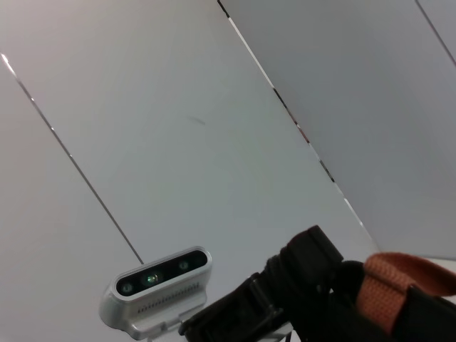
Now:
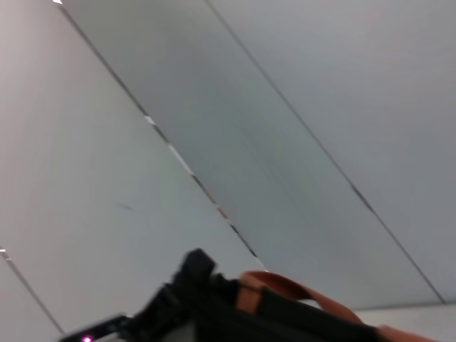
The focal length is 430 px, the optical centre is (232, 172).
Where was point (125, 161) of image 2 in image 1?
[201, 68]
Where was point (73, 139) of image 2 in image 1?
[146, 40]
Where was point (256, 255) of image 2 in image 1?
[338, 184]
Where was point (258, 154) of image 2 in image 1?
[360, 68]
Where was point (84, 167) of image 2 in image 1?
[157, 73]
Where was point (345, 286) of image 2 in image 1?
[446, 231]
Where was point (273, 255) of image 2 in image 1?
[360, 187]
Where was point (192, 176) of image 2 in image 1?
[273, 89]
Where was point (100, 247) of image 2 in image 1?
[172, 161]
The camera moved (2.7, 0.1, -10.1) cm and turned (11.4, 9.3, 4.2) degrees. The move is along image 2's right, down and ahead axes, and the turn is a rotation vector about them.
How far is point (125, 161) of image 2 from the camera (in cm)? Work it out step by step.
In image 1: (201, 68)
Lens distortion: small
Corrected for the turn = (201, 68) rotated by (-11.4, -9.3, -4.2) degrees = (127, 159)
Parallax in x = 127 − 125 = 2 px, too small to triangulate
Depth ≈ 94.2 cm
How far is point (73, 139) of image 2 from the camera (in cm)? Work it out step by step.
In image 1: (146, 40)
Lens distortion: small
Corrected for the turn = (146, 40) rotated by (-11.4, -9.3, -4.2) degrees = (69, 135)
Parallax in x = 69 − 73 = -4 px, too small to triangulate
Depth ≈ 91.8 cm
